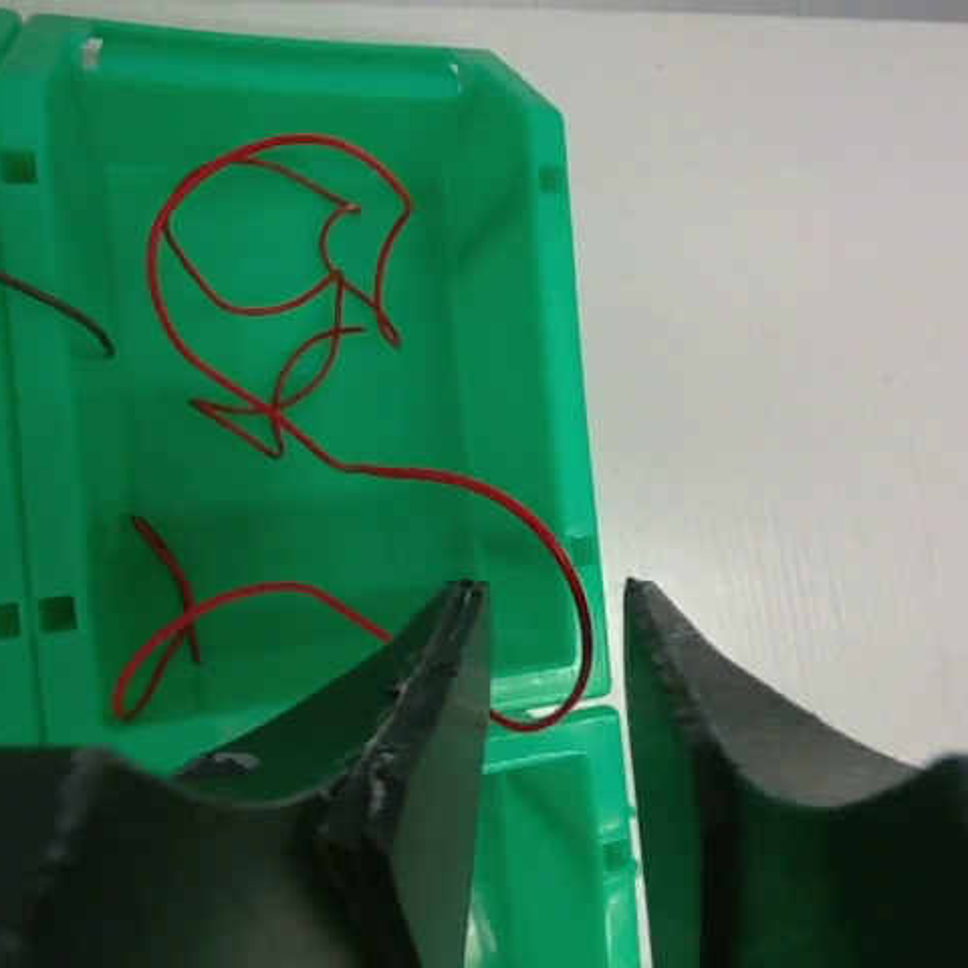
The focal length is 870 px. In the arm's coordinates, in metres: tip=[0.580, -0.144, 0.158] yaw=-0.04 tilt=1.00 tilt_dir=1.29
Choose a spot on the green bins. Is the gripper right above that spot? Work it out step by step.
Green bins: at (537, 325)
Spot straight below the gripper: (413, 579)
Error right in the image ~ 0.014 m
Error up in the image ~ 0.062 m
Image right, in the arm's axes = (cos(yaw), sin(yaw)) = (cos(-0.04), sin(-0.04)) = (0.999, -0.040)
Image up, in the arm's axes = (-sin(yaw), cos(yaw)) = (0.040, 0.999)
Move = error right * image right + error up * image up = 0.014 * (0.999, -0.040) + 0.062 * (0.040, 0.999) = (0.016, 0.061) m
Goal = tip + move = (0.580, -0.144) + (0.016, 0.061) = (0.596, -0.083) m
Distance to move = sqrt(0.016**2 + 0.061**2) = 0.063 m
Lined up (within 0.02 m)? 0.063 >= 0.02, so no
